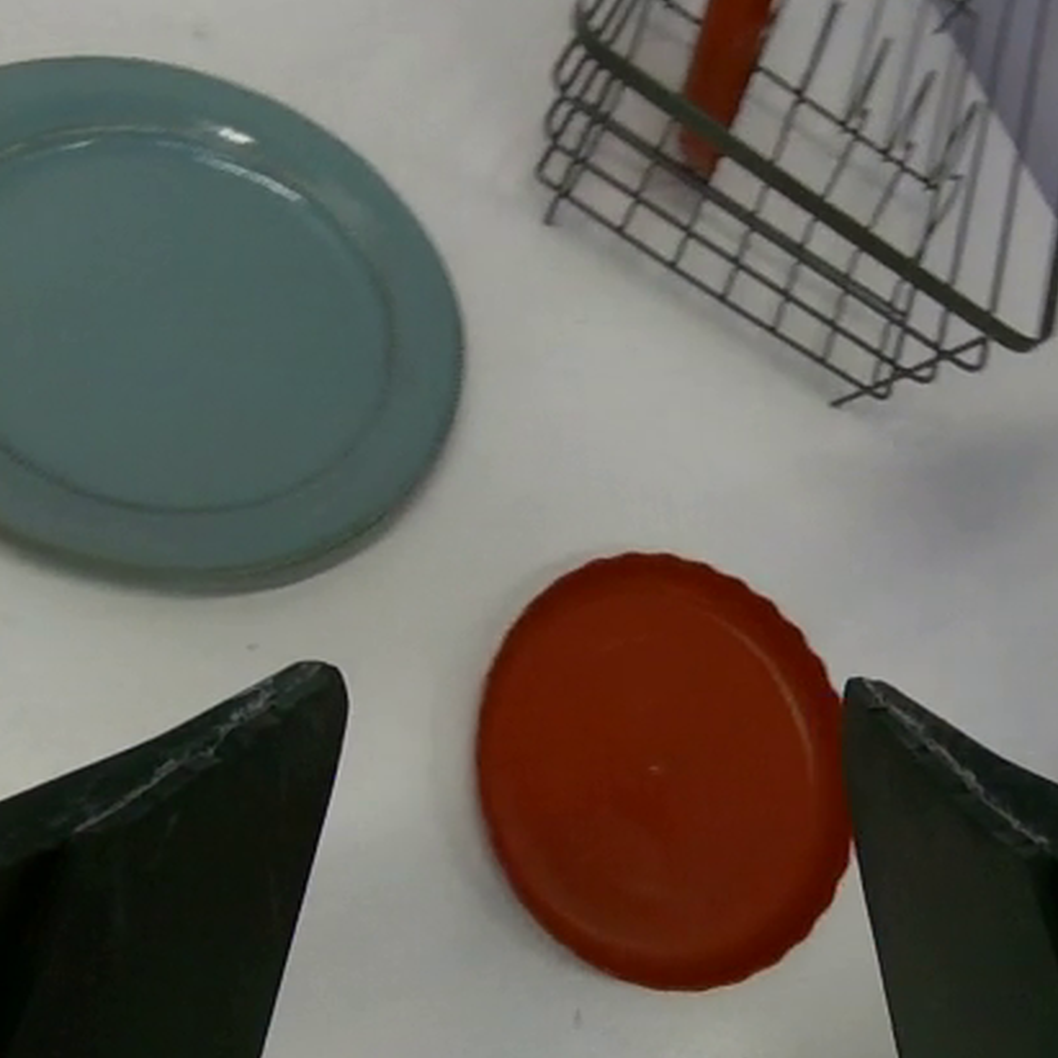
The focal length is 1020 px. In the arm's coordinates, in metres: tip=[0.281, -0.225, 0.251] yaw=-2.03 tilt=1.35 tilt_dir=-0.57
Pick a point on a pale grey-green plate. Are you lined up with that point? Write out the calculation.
Pale grey-green plate: pixel (129, 315)
Spot straight below the gripper: (298, 893)
Gap right in the image ≈ -0.093 m
Gap up in the image ≈ 0.197 m
Image right, in the arm's axes = (cos(yaw), sin(yaw)) = (cos(-2.03), sin(-2.03)) = (-0.443, -0.896)
Image up, in the arm's axes = (-sin(yaw), cos(yaw)) = (0.896, -0.443)
Move = gap right * image right + gap up * image up = -0.093 * (-0.443, -0.896) + 0.197 * (0.896, -0.443) = (0.218, -0.004) m
Goal = tip + move = (0.281, -0.225) + (0.218, -0.004) = (0.499, -0.229) m
Length of the move = sqrt(0.218^2 + (-0.004)^2) = 0.218 m
Lined up (within 0.02 m)? 0.218 >= 0.02, so no
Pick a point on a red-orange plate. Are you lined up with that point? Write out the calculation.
Red-orange plate: pixel (657, 729)
Spot straight below the gripper: (298, 893)
Gap right in the image ≈ 0.133 m
Gap up in the image ≈ 0.074 m
Image right, in the arm's axes = (cos(yaw), sin(yaw)) = (cos(-2.03), sin(-2.03)) = (-0.443, -0.896)
Image up, in the arm's axes = (-sin(yaw), cos(yaw)) = (0.896, -0.443)
Move = gap right * image right + gap up * image up = 0.133 * (-0.443, -0.896) + 0.074 * (0.896, -0.443) = (0.007, -0.152) m
Goal = tip + move = (0.281, -0.225) + (0.007, -0.152) = (0.288, -0.377) m
Length of the move = sqrt(0.007^2 + (-0.152)^2) = 0.152 m
Lined up (within 0.02 m)? 0.152 >= 0.02, so no
